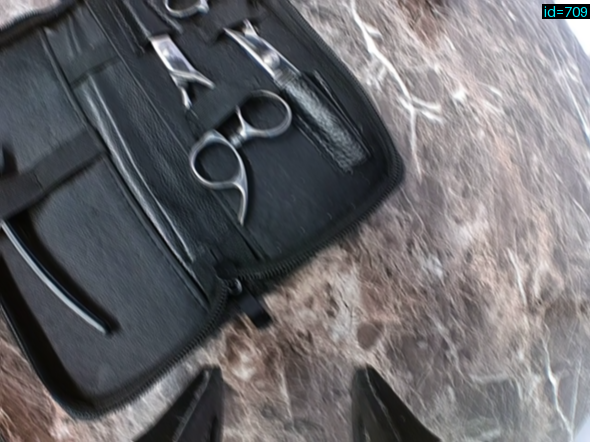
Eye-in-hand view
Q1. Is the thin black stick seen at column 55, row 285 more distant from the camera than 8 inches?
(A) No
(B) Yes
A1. (A)

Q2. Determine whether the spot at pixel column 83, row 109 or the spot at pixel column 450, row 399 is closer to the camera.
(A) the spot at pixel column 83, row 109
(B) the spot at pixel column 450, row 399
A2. (A)

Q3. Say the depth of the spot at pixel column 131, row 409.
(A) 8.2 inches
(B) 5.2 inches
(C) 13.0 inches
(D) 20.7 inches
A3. (B)

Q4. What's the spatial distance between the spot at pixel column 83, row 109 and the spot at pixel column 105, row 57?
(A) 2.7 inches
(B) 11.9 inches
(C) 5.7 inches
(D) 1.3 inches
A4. (D)

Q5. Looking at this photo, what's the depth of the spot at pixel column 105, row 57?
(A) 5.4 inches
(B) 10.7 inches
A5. (A)

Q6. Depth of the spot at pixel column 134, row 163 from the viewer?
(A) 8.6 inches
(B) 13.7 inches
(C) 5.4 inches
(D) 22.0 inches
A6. (C)

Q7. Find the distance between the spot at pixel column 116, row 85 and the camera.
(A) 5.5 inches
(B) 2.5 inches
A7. (A)

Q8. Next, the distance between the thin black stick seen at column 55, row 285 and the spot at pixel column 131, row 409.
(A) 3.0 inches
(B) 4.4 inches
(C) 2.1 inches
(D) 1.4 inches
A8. (A)

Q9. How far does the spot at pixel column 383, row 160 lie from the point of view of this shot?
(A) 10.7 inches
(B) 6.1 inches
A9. (B)

